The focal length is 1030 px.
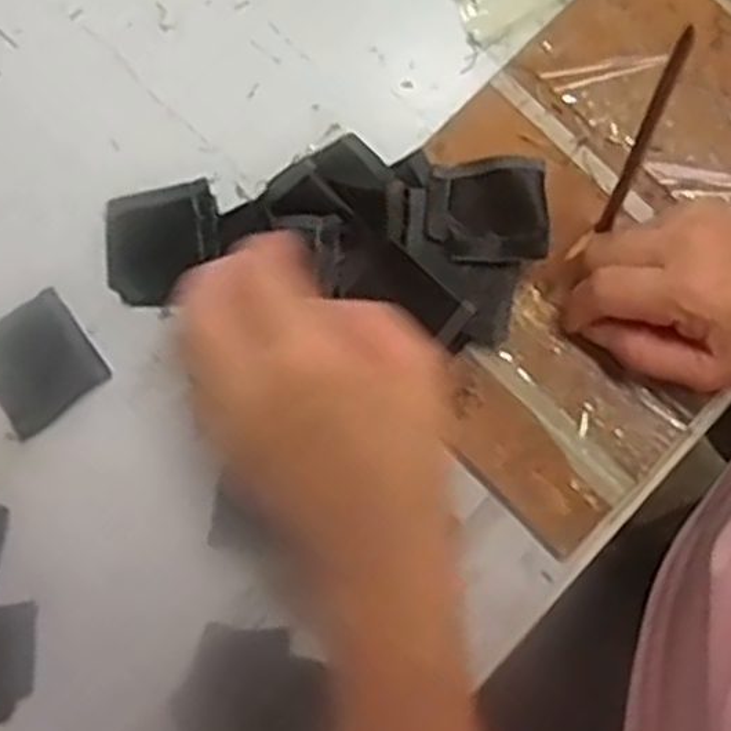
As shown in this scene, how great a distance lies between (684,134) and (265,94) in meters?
0.204

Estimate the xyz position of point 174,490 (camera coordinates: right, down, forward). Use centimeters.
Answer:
(-8.5, 5.5, 49.8)

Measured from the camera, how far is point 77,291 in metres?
0.502

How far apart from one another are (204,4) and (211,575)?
27.4 cm

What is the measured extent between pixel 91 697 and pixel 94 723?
1.1 centimetres

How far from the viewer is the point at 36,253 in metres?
0.506

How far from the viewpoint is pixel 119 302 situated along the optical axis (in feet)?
1.637

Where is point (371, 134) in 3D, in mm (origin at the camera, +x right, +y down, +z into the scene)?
(3, -113, 494)

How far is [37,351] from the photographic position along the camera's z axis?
49.8 centimetres

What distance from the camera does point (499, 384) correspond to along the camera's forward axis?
467 mm

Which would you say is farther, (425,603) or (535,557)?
(535,557)

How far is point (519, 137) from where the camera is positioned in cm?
47.3

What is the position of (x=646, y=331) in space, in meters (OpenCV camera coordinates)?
(0.118, -0.015, 0.425)

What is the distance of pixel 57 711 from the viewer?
0.494 meters

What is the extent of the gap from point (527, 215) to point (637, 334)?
70 mm

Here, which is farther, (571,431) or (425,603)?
(571,431)

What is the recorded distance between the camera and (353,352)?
1.166 ft

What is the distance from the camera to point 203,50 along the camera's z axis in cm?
50.6

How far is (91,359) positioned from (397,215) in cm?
15.7

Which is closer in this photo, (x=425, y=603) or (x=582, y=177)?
(x=425, y=603)

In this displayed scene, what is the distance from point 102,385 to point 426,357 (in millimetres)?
189
